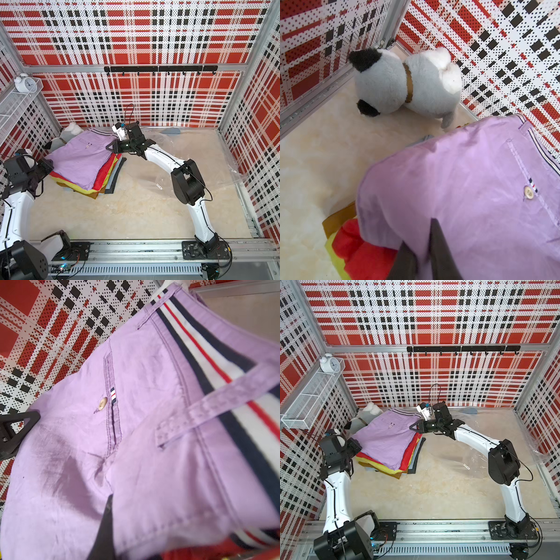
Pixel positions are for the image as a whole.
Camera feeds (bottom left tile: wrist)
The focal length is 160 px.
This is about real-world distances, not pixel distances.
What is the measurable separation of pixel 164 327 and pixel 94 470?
0.139m

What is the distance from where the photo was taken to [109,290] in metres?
0.445

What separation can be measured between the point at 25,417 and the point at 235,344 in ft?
1.016

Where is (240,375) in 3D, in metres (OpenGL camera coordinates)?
(0.041, 0.017, -0.071)

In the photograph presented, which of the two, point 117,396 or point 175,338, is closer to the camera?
point 175,338

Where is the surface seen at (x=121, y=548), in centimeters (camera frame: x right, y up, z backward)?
(-0.8, -4.7, -6.1)

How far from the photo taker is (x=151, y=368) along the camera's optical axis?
13.6 cm

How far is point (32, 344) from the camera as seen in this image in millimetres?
399

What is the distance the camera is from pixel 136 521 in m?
0.075

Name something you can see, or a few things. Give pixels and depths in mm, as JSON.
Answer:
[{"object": "striped waistband", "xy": [259, 406], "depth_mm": 62}]

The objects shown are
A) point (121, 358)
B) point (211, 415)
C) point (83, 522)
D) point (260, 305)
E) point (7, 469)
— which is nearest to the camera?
point (211, 415)

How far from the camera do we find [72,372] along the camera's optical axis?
1.601 ft

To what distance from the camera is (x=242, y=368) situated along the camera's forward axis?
0.072 meters

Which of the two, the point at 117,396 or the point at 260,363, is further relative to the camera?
the point at 117,396

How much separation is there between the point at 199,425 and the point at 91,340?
1.655 feet

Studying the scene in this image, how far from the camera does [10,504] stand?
0.554ft

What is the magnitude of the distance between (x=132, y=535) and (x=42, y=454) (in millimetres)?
173

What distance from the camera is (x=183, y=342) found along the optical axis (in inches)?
4.80
